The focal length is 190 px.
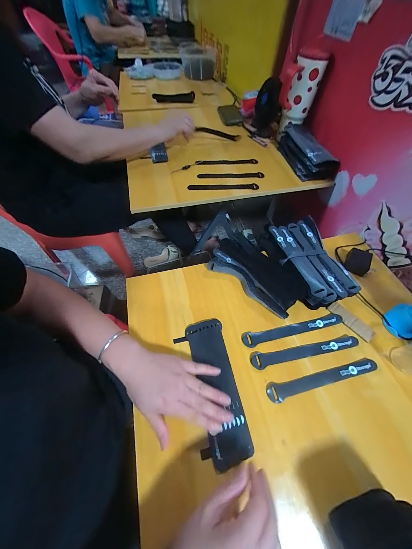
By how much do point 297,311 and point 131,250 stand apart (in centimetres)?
98.7

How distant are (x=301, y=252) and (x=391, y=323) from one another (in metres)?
0.233

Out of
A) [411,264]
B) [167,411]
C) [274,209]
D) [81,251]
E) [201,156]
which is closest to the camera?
[167,411]

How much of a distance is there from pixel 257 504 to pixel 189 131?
847 mm

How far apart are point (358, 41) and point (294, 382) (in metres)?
1.029

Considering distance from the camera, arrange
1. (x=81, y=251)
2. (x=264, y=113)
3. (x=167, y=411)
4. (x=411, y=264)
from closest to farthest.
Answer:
(x=167, y=411), (x=411, y=264), (x=264, y=113), (x=81, y=251)

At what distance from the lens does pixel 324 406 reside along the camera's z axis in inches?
12.22

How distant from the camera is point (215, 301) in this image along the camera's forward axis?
1.302ft

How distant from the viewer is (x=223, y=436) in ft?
0.919

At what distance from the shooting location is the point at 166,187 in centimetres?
60.0

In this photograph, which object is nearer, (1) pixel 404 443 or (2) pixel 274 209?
(1) pixel 404 443

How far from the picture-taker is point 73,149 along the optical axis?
539 millimetres

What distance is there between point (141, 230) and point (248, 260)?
941 millimetres

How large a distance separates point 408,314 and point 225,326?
36.9cm

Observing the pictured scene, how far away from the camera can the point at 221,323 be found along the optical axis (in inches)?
14.58

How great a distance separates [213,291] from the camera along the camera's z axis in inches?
16.11

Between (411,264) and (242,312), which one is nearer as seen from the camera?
(242,312)

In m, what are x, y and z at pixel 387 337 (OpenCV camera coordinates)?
(0.369, 0.127, 0.388)

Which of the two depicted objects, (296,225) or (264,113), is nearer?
(296,225)

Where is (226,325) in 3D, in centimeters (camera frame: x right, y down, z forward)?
(4.0, 9.9, 36.9)

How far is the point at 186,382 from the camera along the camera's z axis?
0.278m

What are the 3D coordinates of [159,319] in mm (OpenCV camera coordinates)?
(-91, 89, 378)

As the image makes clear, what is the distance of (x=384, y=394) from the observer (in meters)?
0.326
